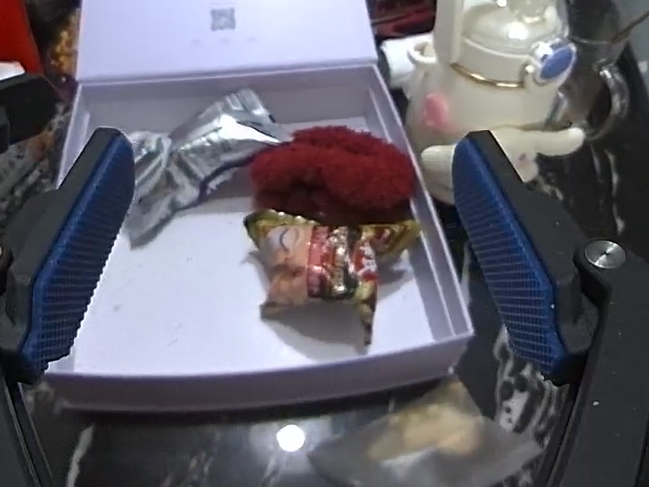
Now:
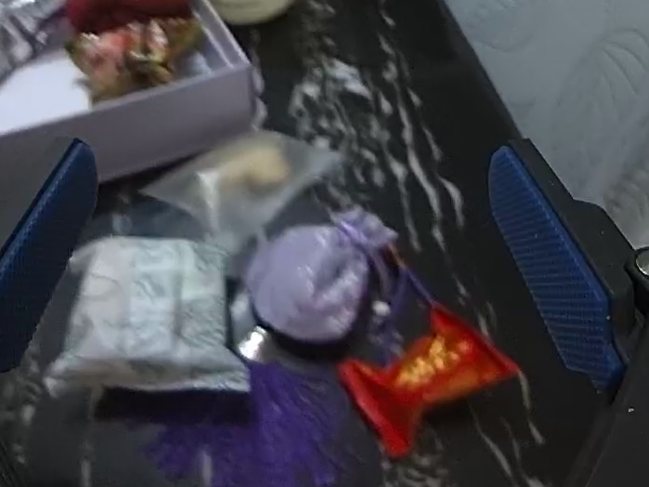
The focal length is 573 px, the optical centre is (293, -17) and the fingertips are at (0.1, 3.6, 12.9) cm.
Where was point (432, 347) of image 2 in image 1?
out of view
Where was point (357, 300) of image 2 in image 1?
out of view
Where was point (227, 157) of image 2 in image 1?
[412, 417]
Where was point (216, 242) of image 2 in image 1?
out of view
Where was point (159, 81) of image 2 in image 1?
[358, 320]
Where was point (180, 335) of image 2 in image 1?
out of view
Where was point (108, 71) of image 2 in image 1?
[296, 287]
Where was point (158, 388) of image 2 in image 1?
out of view
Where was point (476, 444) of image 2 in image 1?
out of view
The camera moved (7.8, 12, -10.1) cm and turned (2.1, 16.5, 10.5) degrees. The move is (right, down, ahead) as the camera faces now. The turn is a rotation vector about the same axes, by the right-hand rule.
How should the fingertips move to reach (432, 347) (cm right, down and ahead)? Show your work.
Same point in image 1: out of view, so can't triangulate
Estimated depth ~ 20.5 cm
Right of the camera ~ 6.0 cm
Down from the camera ~ 15.6 cm
Offset = (right, down, depth) - fingertips = (6.0, 15.6, 20.5) - (0.1, 3.6, 12.9) = (5.9, 12.0, 7.6) cm
Between the fingers? no
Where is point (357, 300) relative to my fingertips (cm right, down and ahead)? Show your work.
Same point in image 1: out of view, so can't triangulate
Estimated depth ~ 24.0 cm
Right of the camera ~ 3.0 cm
Down from the camera ~ 14.9 cm
Offset = (right, down, depth) - fingertips = (3.0, 14.9, 24.0) - (0.1, 3.6, 12.9) = (2.9, 11.3, 11.1) cm
Between the fingers? no
